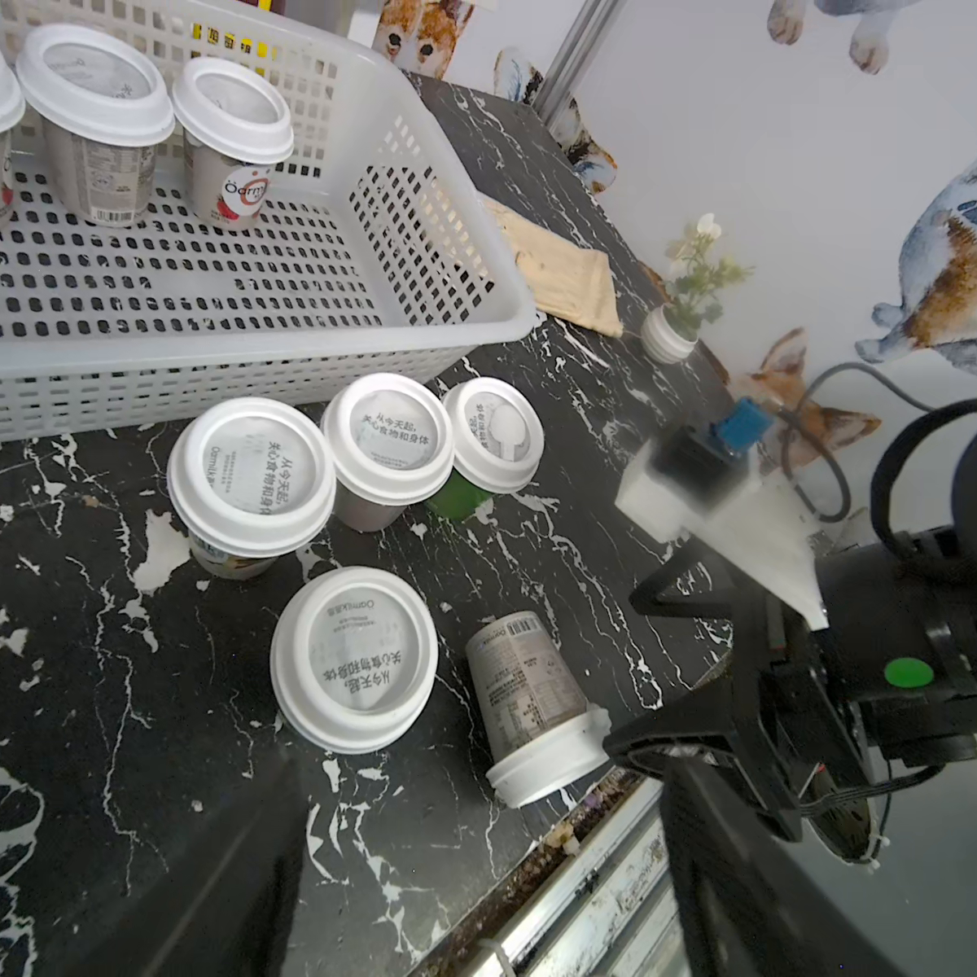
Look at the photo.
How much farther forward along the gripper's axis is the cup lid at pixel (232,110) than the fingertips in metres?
Approximately 0.349 m.
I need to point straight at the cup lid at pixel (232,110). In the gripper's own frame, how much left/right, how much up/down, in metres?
Move 0.164 m left and 0.126 m up.
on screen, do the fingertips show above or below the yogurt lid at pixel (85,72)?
In the camera image, the fingertips are below the yogurt lid at pixel (85,72).
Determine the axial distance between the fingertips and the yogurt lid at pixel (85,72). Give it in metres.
It's 0.305 m.
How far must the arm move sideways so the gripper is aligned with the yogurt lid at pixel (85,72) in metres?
Probably 0.225 m left.
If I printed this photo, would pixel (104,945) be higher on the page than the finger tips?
No.
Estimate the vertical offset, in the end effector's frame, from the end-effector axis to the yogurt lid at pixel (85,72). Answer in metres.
Shift 0.139 m up.
